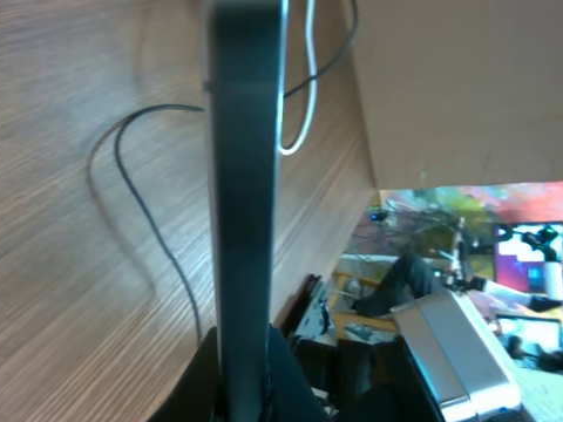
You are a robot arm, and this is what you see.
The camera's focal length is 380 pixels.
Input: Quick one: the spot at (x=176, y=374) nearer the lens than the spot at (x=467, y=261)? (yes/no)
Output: yes
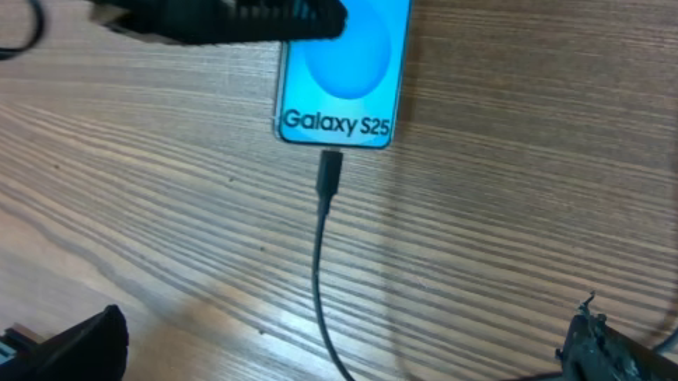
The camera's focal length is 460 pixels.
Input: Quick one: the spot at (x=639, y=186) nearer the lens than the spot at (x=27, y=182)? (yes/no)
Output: yes
